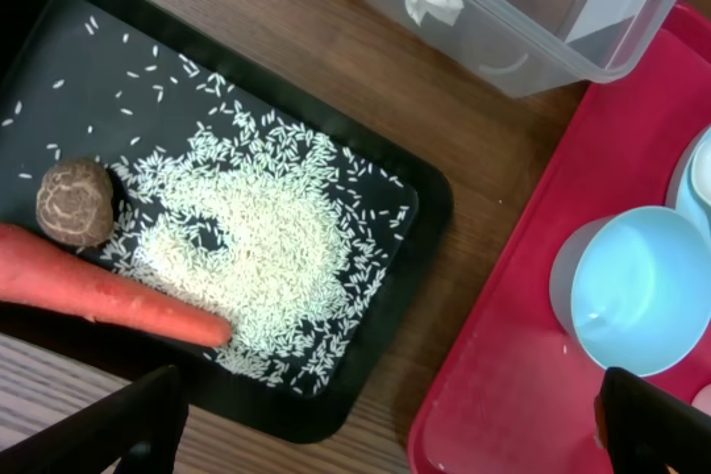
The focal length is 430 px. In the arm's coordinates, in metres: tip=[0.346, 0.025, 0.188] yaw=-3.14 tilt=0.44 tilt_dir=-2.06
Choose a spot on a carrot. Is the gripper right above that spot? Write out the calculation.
Carrot: at (30, 275)
Spot straight below the gripper: (330, 266)
Error right in the picture ≈ -0.157 m
Error up in the picture ≈ 0.002 m
Picture right, in the arm's axes = (cos(yaw), sin(yaw)) = (cos(-3.14), sin(-3.14)) = (-1.000, -0.002)
Picture up, in the arm's axes = (-sin(yaw), cos(yaw)) = (0.002, -1.000)
Move = error right × picture right + error up × picture up = -0.157 × (-1.000, -0.002) + 0.002 × (0.002, -1.000) = (0.157, -0.002) m
New position = tip + move = (0.346, 0.025) + (0.157, -0.002) = (0.503, 0.023) m
Length of the move = √(0.157² + (-0.002)²) = 0.157 m
Lined up (within 0.02 m)? 0.157 ≥ 0.02, so no
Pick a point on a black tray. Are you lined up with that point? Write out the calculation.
Black tray: at (303, 420)
Spot straight below the gripper: (330, 266)
Error right in the picture ≈ -0.018 m
Error up in the picture ≈ -0.102 m
Picture right, in the arm's axes = (cos(yaw), sin(yaw)) = (cos(-3.14), sin(-3.14)) = (-1.000, -0.002)
Picture up, in the arm's axes = (-sin(yaw), cos(yaw)) = (0.002, -1.000)
Move = error right × picture right + error up × picture up = -0.018 × (-1.000, -0.002) + (-0.102) × (0.002, -1.000) = (0.018, 0.102) m
New position = tip + move = (0.346, 0.025) + (0.018, 0.102) = (0.364, 0.127) m
Length of the move = √(0.018² + 0.102²) = 0.104 m
Lined up (within 0.02 m)? 0.104 ≥ 0.02, so no
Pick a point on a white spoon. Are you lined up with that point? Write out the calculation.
White spoon: at (709, 177)
Spot straight below the gripper: (330, 266)
Error right in the picture ≈ 0.293 m
Error up in the picture ≈ 0.068 m
Picture right, in the arm's axes = (cos(yaw), sin(yaw)) = (cos(-3.14), sin(-3.14)) = (-1.000, -0.002)
Picture up, in the arm's axes = (-sin(yaw), cos(yaw)) = (0.002, -1.000)
Move = error right × picture right + error up × picture up = 0.293 × (-1.000, -0.002) + 0.068 × (0.002, -1.000) = (-0.293, -0.069) m
New position = tip + move = (0.346, 0.025) + (-0.293, -0.069) = (0.053, -0.044) m
Length of the move = √((-0.293)² + (-0.069)²) = 0.301 m
Lined up (within 0.02 m)? 0.301 ≥ 0.02, so no
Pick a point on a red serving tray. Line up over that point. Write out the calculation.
Red serving tray: at (504, 421)
Spot straight below the gripper: (330, 266)
Error right in the picture ≈ 0.134 m
Error up in the picture ≈ -0.124 m
Picture right, in the arm's axes = (cos(yaw), sin(yaw)) = (cos(-3.14), sin(-3.14)) = (-1.000, -0.002)
Picture up, in the arm's axes = (-sin(yaw), cos(yaw)) = (0.002, -1.000)
Move = error right × picture right + error up × picture up = 0.134 × (-1.000, -0.002) + (-0.124) × (0.002, -1.000) = (-0.134, 0.124) m
New position = tip + move = (0.346, 0.025) + (-0.134, 0.124) = (0.212, 0.149) m
Length of the move = √((-0.134)² + 0.124²) = 0.183 m
Lined up before moving (within 0.02 m)? 0.183 ≥ 0.02, so no
